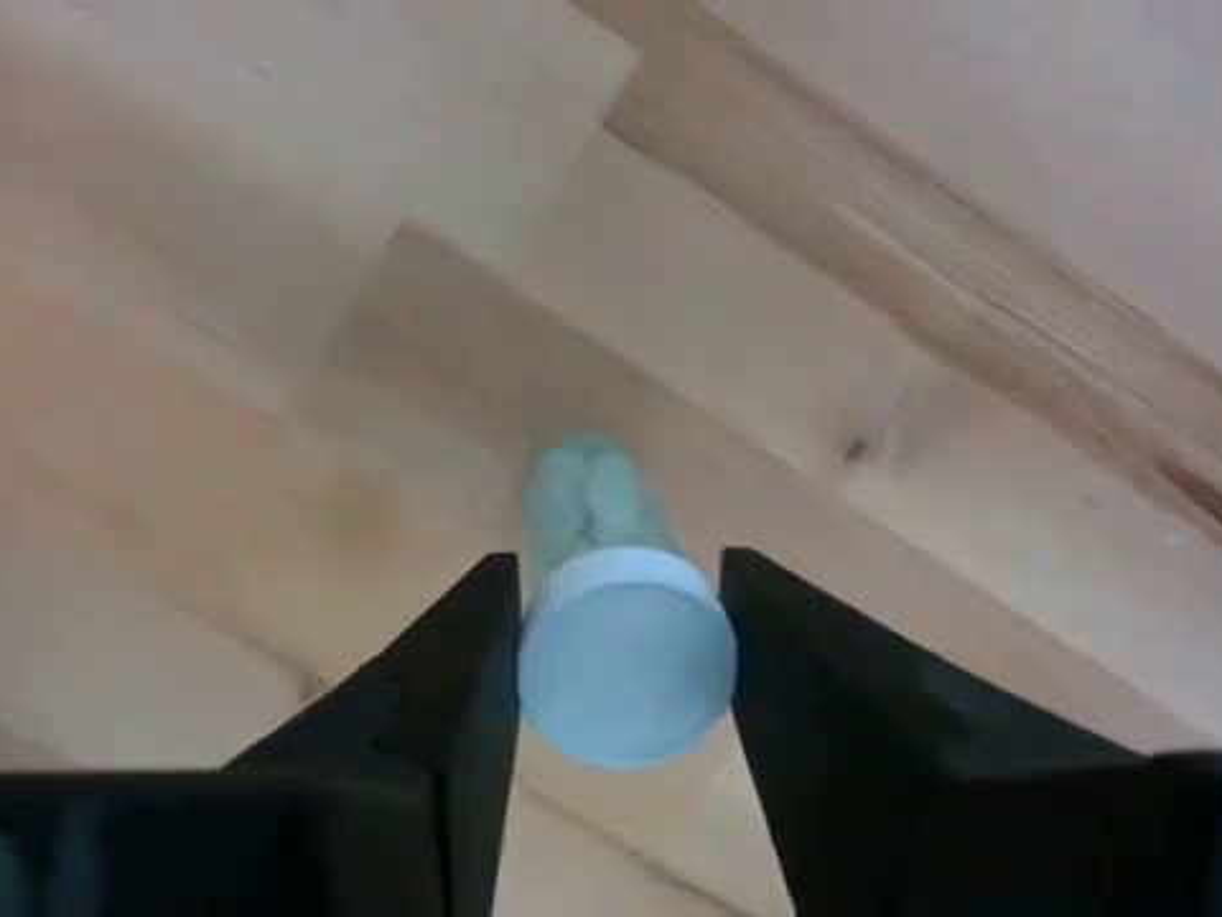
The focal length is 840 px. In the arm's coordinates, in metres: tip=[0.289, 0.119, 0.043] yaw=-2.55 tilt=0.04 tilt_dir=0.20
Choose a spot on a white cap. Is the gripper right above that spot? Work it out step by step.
White cap: pixel (627, 658)
Going straight down, the gripper lands at: (639, 593)
Error right in the picture: about -0.002 m
Error up in the picture: about -0.002 m
Picture right, in the arm's axes = (cos(yaw), sin(yaw)) = (cos(-2.55), sin(-2.55)) = (-0.830, -0.558)
Picture up, in the arm's axes = (-sin(yaw), cos(yaw)) = (0.558, -0.830)
Move = error right * picture right + error up * picture up = -0.002 * (-0.830, -0.558) + (-0.002) * (0.558, -0.830) = (0.001, 0.003) m
New position = tip + move = (0.289, 0.119) + (0.001, 0.003) = (0.290, 0.122) m
Length of the move = sqrt(0.001^2 + 0.003^2) = 0.003 m
Lined up (within 0.02 m)? 0.003 < 0.02, so yes
